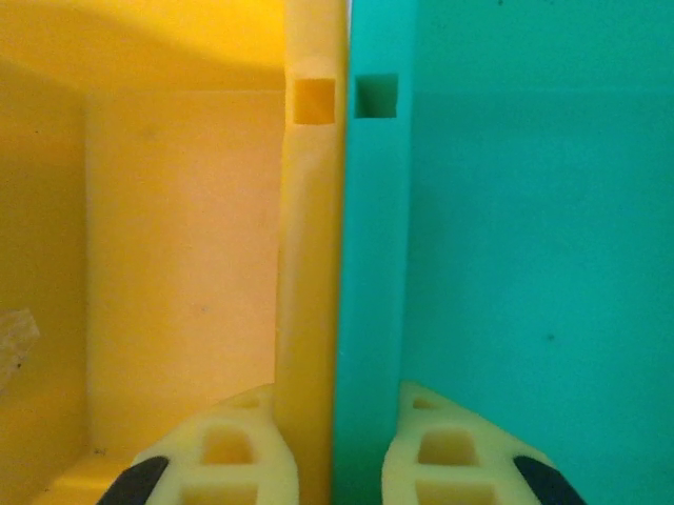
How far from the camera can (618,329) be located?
13.2 centimetres

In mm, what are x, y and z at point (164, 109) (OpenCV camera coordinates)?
(-63, -54, 154)

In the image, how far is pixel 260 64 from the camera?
13.0 cm

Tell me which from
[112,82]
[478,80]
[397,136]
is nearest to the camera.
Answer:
[397,136]

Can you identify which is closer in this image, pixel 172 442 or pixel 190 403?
pixel 172 442

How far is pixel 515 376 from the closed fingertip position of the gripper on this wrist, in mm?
73

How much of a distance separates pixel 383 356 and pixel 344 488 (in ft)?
0.074

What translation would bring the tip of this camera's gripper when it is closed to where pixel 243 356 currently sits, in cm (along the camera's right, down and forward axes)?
(-3.5, 0.3, 6.3)

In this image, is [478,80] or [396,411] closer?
[396,411]

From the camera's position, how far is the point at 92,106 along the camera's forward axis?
157 millimetres

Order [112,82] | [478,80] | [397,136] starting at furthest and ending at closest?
[112,82] → [478,80] → [397,136]

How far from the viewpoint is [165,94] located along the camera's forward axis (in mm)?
153

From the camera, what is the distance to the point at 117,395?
163 millimetres

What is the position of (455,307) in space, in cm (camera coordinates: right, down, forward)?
(4.1, 1.8, 13.6)

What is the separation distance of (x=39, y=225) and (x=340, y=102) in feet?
0.430

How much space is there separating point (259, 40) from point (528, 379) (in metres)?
0.134

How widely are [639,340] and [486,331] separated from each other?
4.8 cm

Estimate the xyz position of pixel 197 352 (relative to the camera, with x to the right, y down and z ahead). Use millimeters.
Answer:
(-52, 38, 158)

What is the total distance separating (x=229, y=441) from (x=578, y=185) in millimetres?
125

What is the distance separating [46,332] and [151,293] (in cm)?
3.8

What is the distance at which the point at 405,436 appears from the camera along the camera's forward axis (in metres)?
0.069

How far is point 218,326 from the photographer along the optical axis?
0.513ft

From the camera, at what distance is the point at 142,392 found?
0.162 metres

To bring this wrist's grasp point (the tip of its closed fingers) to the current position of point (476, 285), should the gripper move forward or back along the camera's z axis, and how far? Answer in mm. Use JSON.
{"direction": "forward", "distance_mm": 43}

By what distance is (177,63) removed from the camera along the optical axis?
0.133 meters

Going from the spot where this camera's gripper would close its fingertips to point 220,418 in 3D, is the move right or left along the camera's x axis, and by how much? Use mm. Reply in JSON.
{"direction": "left", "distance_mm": 21}

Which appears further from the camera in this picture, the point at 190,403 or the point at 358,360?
the point at 190,403
